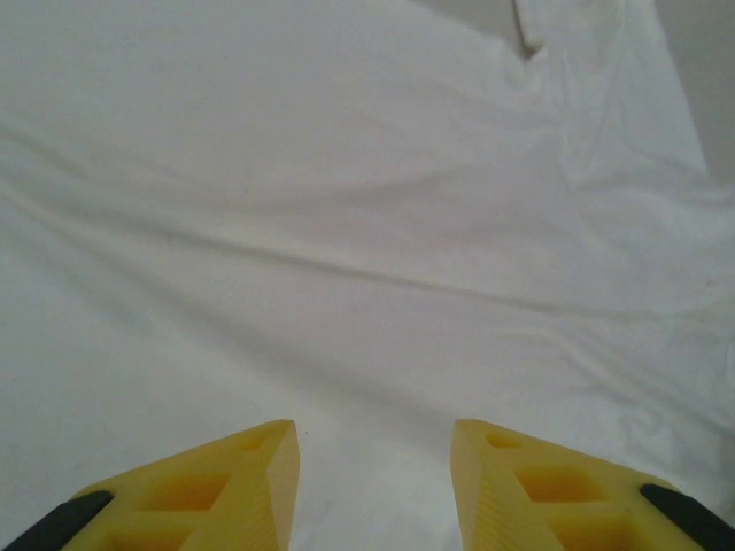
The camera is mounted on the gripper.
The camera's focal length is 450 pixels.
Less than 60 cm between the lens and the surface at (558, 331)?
yep
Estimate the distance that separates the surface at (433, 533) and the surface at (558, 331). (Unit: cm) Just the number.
14.5
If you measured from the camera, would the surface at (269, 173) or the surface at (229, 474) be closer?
surface at (229, 474)
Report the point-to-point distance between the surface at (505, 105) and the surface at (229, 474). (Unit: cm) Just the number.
29.7
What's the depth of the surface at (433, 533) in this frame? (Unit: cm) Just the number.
23.0
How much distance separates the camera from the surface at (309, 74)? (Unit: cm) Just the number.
24.0
